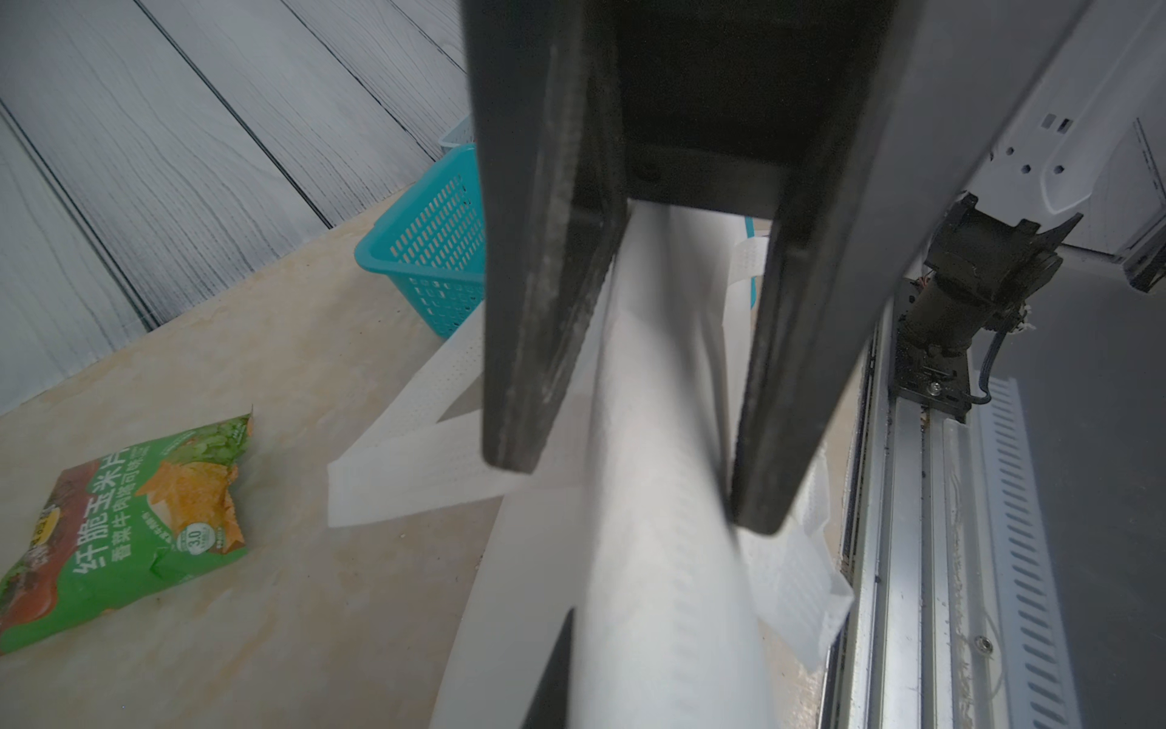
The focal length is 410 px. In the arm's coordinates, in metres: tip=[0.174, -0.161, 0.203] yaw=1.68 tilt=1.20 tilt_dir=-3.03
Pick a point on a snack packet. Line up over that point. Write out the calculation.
Snack packet: at (127, 523)
Going straight down, the gripper lands at: (594, 716)
Gap right in the picture ≈ -0.306 m
Gap up in the picture ≈ 0.090 m
Picture right, in the arm's axes = (cos(yaw), sin(yaw)) = (cos(1.68), sin(1.68)) = (-0.109, 0.994)
Picture up, in the arm's axes = (-sin(yaw), cos(yaw)) = (-0.994, -0.109)
Move = gap right × picture right + gap up × picture up = -0.306 × (-0.109, 0.994) + 0.090 × (-0.994, -0.109) = (-0.056, -0.314) m
Goal = tip + move = (0.174, -0.161) + (-0.056, -0.314) = (0.118, -0.475) m
Length of the move = √((-0.056)² + (-0.314)²) = 0.319 m
Lined up already (within 0.02 m)? 0.319 ≥ 0.02, so no
